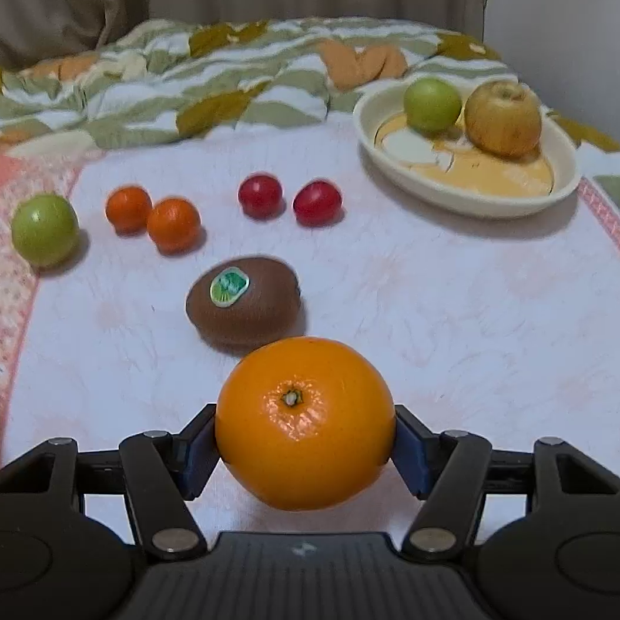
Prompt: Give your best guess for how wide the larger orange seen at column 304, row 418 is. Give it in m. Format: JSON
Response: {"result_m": 0.050}

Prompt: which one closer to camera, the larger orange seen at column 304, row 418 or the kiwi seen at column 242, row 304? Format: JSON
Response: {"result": "larger orange"}

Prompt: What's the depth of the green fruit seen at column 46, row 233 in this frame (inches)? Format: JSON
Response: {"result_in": 10.6}

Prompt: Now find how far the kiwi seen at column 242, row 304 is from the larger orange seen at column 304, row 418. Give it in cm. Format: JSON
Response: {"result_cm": 11.9}

